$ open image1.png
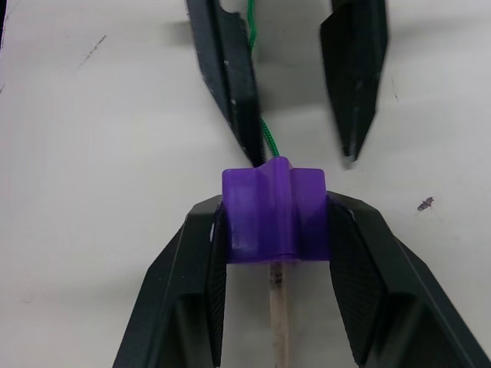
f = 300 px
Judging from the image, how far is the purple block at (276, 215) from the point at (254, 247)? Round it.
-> 0.01 metres
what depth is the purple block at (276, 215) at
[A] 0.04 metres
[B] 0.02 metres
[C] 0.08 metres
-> C
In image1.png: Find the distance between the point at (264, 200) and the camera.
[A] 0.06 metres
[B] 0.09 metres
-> B
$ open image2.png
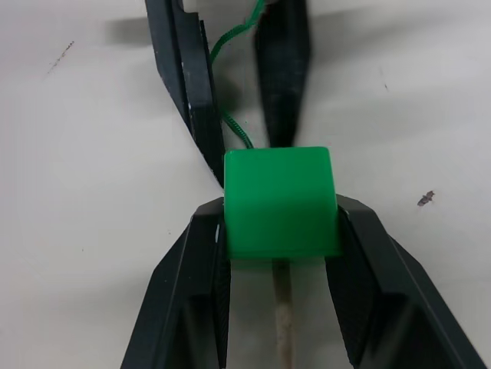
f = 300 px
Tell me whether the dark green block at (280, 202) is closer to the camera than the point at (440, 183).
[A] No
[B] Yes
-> B
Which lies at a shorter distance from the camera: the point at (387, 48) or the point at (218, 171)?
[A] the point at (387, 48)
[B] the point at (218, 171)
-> B
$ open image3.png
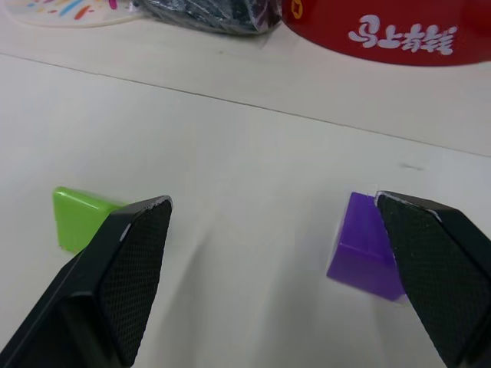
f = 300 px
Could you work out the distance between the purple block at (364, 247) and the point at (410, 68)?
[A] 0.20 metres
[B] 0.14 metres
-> A
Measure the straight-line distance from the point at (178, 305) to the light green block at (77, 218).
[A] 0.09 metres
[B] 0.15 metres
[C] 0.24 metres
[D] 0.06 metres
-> D
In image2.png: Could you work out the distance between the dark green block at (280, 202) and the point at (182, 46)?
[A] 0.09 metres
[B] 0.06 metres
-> B
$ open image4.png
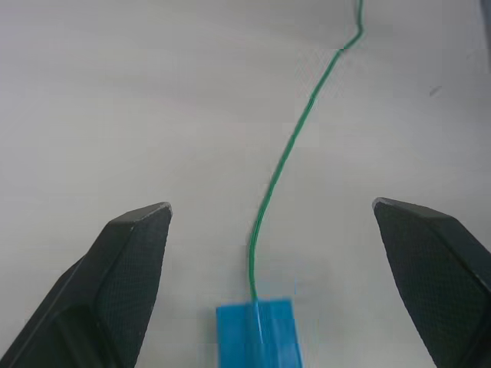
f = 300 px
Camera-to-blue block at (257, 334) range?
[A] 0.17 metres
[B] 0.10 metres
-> B
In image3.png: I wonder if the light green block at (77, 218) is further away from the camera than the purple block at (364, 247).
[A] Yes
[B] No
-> A
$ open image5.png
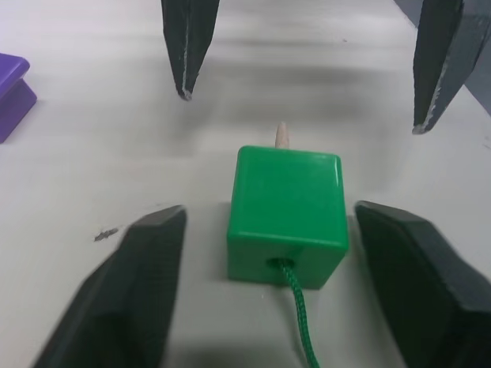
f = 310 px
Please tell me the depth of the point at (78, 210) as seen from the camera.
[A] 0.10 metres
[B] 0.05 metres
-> A
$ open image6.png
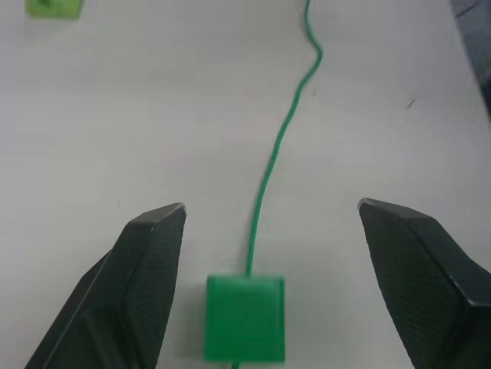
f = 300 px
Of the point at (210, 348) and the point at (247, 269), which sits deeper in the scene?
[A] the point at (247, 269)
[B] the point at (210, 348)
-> A
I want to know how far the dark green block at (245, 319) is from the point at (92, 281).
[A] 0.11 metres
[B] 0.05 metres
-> B
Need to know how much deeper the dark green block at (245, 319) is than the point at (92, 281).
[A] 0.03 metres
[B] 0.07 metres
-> A
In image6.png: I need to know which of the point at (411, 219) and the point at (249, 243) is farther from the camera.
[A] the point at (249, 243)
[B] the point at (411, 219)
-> A
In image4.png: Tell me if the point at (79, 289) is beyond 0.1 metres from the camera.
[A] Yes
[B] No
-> B
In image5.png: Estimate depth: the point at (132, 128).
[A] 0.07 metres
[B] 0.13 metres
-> B
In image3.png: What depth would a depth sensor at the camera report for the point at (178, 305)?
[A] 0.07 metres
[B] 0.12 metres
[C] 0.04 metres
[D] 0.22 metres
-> B
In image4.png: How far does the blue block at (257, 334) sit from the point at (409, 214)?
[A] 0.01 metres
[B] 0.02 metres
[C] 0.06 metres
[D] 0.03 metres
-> C
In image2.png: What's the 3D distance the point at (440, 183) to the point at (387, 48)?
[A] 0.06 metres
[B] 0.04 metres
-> A
